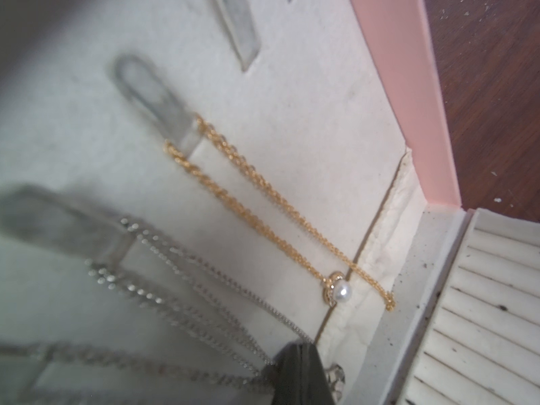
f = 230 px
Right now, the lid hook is 0.091 m from the gripper tips.
